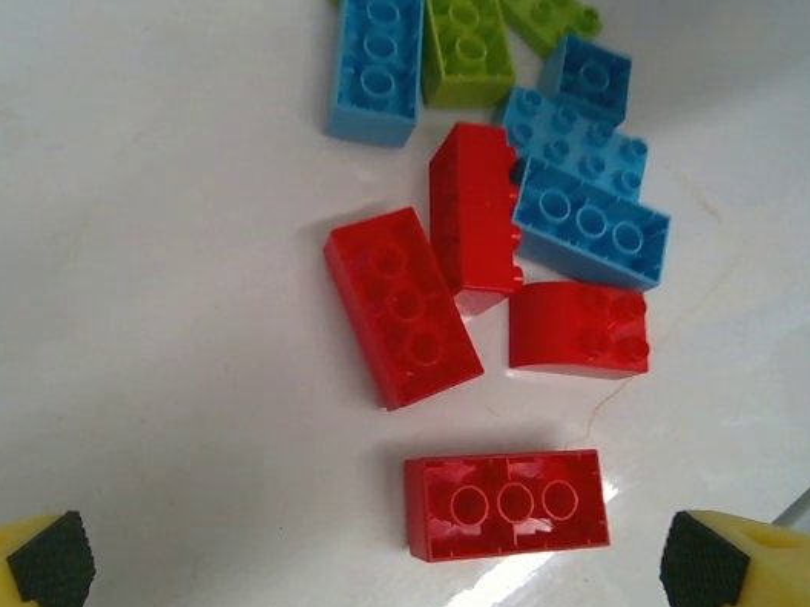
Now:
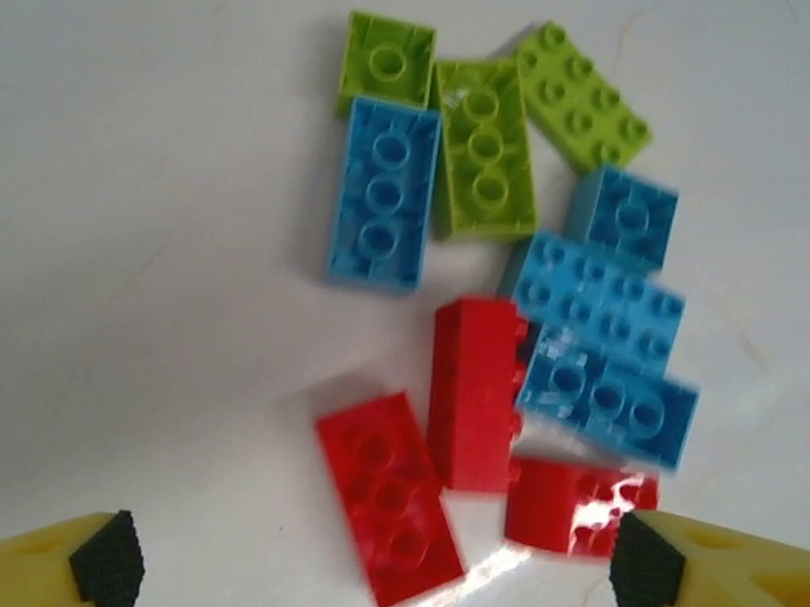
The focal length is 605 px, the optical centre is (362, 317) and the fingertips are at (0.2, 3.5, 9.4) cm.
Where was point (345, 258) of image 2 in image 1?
[349, 96]
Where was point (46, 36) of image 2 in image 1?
out of view
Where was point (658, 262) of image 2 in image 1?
[621, 113]
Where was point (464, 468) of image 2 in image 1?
[472, 269]
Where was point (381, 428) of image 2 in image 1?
[392, 239]
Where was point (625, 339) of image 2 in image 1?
[600, 174]
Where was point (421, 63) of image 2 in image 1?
out of view
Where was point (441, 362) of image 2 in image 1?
[438, 198]
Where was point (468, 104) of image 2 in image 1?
out of view
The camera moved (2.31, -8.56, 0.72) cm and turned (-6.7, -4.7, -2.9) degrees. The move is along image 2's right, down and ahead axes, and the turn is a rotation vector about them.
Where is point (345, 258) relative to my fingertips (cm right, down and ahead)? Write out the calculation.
Same point in image 1: (349, 96)
Lens distortion: small
Without the rotation = (349, 96) rotated by (6.7, 4.7, 2.9) degrees = (413, 12)
Shift in y = 12 − 258 = -246 px
Pixels from centre = 12 − 317 = -305 px
Depth = (focal length × move down − pixels from centre × move ahead) / shift = (605 × (-8.56) − (-305) × 0.72) / (-246) = (-5178.8 − (-219.6)) / (-246) = -4959.2 / (-246) = 20.2 cm
Right of the camera = (x − centre x) × depth / focal length = (345 − 362) × 20.2 / 605 = -0.6 cm
Down from the camera = (y − centre y) × depth / focal length = (258 − 317) × 20.2 / 605 = -2.0 cm
Offset = (right, down, depth) − fingertips = (-0.6, -2.0, 20.2) − (0.2, 3.5, 9.4) = (-0.8, -5.5, 10.8) cm
Would closing now pinch that exact spot? no
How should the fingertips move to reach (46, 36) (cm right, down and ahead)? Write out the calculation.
Same point in image 1: out of view, so can't triangulate
Estimated depth ≈ 21.4 cm
Right of the camera ≈ -11.3 cm
Down from the camera ≈ -10.1 cm
Offset = (right, down, depth) − fingertips = (-11.3, -10.1, 21.4) − (0.2, 3.5, 9.4) = (-11.5, -13.6, 12.0) cm
Would closing now pinch that exact spot? no
